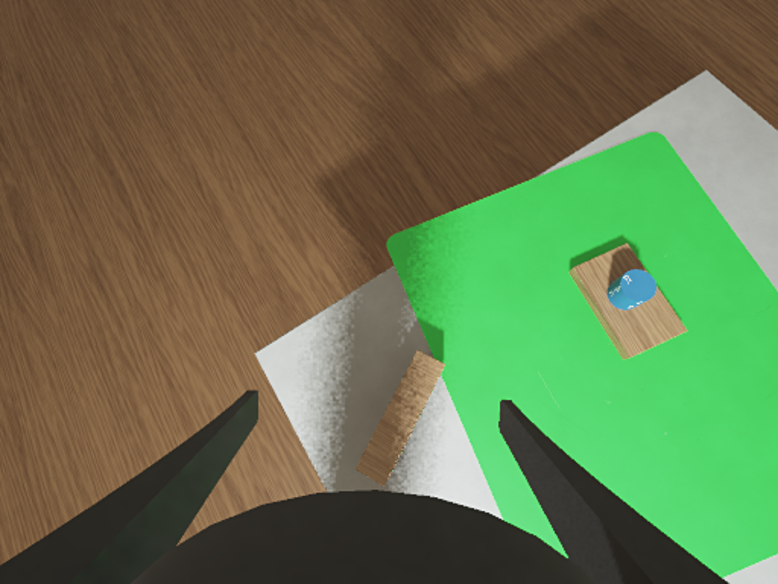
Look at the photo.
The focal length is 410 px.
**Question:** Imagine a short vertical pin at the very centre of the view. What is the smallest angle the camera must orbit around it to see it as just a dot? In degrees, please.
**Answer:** 17

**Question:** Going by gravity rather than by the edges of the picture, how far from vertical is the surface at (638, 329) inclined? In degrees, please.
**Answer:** 90

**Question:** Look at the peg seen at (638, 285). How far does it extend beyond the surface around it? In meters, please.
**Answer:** 0.04

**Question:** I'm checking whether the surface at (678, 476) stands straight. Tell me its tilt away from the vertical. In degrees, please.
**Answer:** 90

